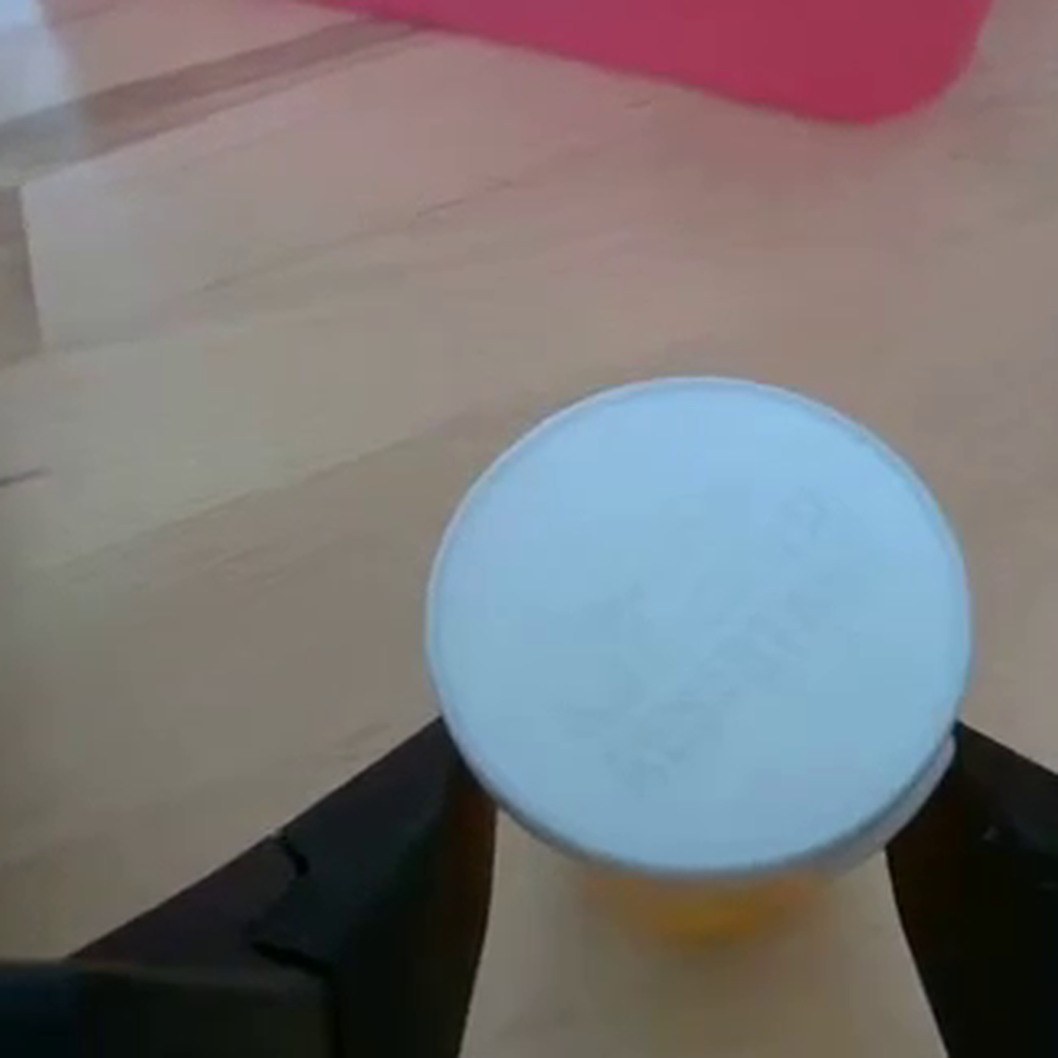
The upright pill bottle near (695,633) has a width of 4.2 centimeters.
